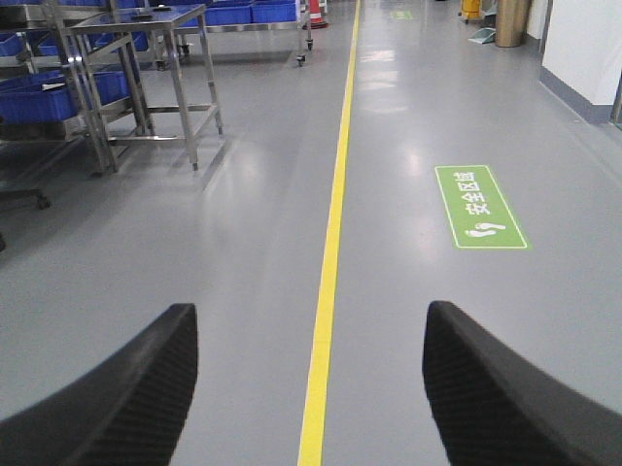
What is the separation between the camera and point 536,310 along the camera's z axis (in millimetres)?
1557

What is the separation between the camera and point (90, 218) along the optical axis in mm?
2305

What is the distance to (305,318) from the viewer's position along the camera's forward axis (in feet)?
5.22

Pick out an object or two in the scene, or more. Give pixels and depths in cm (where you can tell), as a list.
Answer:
- red-and-white traffic cone (315, 13)
- stainless steel counter (136, 20): 238.4 cm

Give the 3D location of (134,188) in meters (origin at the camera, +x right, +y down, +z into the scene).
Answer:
(-0.931, -0.150, 2.552)

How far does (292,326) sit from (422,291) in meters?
0.47

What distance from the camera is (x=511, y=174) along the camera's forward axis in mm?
2389

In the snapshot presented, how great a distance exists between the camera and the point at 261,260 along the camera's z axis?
1.89 metres

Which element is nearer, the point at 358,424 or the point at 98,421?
the point at 98,421

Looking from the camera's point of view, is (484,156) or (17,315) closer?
(17,315)

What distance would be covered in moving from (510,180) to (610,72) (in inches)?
42.15

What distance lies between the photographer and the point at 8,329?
1.66 metres

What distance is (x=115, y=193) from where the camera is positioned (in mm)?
2524

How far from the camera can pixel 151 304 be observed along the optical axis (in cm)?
172.0

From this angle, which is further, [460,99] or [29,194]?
[460,99]

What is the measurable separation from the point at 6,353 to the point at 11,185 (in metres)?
1.48

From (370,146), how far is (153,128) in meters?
1.50

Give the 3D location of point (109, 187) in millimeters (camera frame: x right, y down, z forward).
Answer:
(-1077, -157, 2587)
